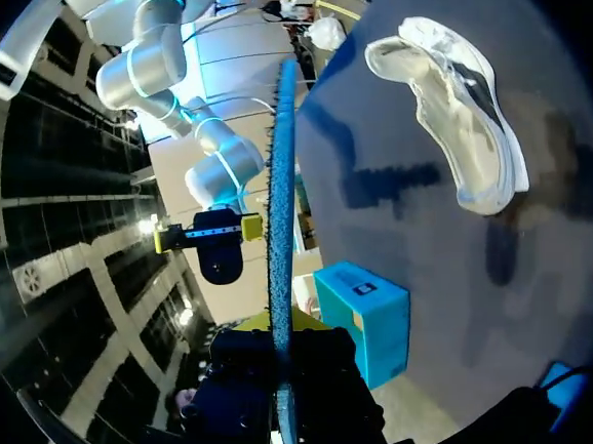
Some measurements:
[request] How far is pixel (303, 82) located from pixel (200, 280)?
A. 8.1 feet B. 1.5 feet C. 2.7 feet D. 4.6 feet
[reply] A
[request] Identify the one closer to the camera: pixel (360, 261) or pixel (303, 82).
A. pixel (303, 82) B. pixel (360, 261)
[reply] B
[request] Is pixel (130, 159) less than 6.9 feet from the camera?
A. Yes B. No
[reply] B
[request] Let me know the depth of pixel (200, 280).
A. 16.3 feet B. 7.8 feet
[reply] B
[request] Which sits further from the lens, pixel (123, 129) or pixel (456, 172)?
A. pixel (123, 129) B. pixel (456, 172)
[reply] A
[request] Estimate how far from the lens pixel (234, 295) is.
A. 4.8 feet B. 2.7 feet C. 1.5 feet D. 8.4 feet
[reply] D
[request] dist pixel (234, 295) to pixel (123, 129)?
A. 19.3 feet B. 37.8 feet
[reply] A
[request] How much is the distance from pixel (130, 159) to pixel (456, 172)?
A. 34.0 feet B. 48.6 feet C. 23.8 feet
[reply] C
